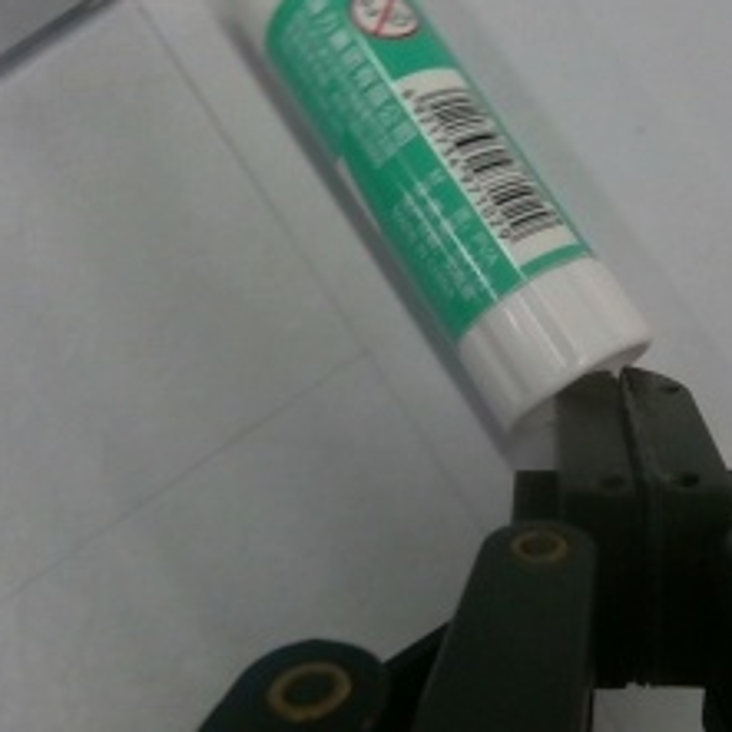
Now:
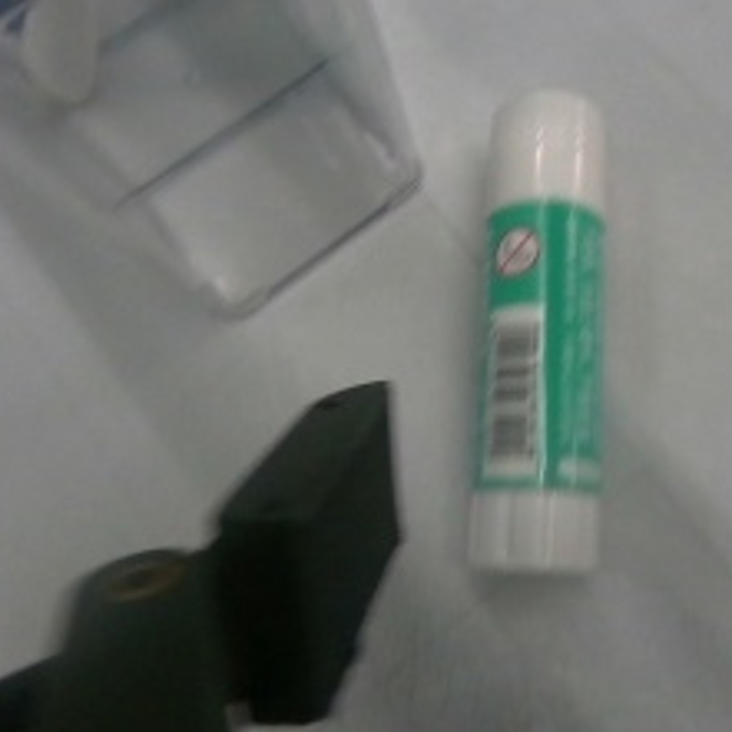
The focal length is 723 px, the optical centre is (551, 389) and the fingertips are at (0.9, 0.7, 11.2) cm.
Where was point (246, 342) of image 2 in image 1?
out of view
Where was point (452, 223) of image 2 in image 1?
[167, 36]
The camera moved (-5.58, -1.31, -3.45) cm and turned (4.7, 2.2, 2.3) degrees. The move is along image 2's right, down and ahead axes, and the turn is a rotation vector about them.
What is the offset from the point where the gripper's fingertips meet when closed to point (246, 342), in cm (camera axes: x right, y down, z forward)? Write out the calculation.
In image 1: out of view, so can't triangulate
Estimated depth ≈ 16.3 cm
Right of the camera = (x - centre x) * depth / focal length = (246 - 551) * 16.3 / 723 = -6.9 cm
Down from the camera = (y - centre y) * depth / focal length = (342 - 389) * 16.3 / 723 = -1.1 cm
Offset = (right, down, depth) - fingertips = (-6.9, -1.1, 16.3) - (0.9, 0.7, 11.2) = (-7.8, -1.8, 5.1) cm
Between the fingers? no
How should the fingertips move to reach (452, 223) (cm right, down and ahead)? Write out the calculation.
In image 1: (167, 36)
Lens distortion: small
Without the rotation = (167, 36) rotated by (-4.7, -2.2, -2.3) degrees = (132, 116)
Disparity in x = 132 - 452 = -320 px
Pixels from centre = 132 - 551 = -419 px
Depth = (focal length * move right - pixels from centre * move ahead) / disparity = (723 * (-5.58) - (-419) * (-3.45)) / (-320) = (-4034.34 - 1445.55) / (-320) = -5479.89 / (-320) = 17.1 cm
Right of the camera = (x - centre x) * depth / focal length = (452 - 551) * 17.1 / 723 = -2.3 cm
Down from the camera = (y - centre y) * depth / focal length = (223 - 389) * 17.1 / 723 = -3.9 cm
Offset = (right, down, depth) - fingertips = (-2.3, -3.9, 17.1) - (0.9, 0.7, 11.2) = (-3.2, -4.6, 5.9) cm
Between the fingers? no
